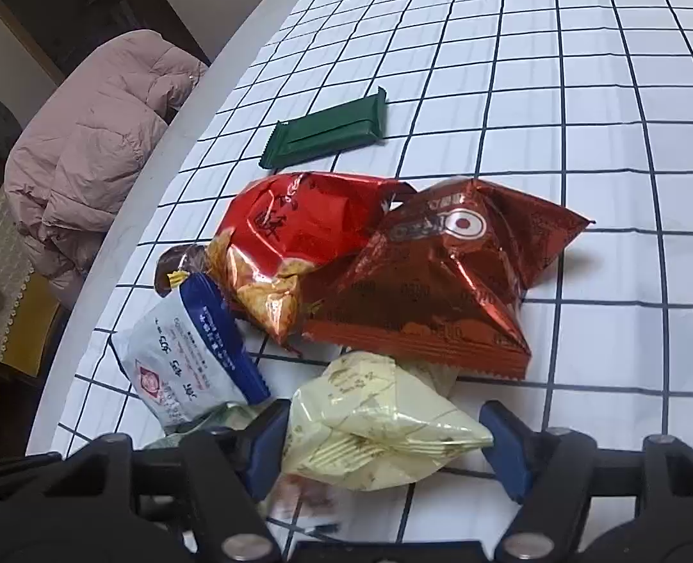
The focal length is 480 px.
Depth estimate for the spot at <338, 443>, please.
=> It's 13.0 cm away.
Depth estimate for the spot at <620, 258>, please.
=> It's 18.6 cm away.
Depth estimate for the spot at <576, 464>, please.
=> It's 7.5 cm away.
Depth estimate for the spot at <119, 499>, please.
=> It's 6.4 cm away.
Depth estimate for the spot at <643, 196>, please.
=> It's 19.6 cm away.
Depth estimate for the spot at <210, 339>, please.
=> It's 20.9 cm away.
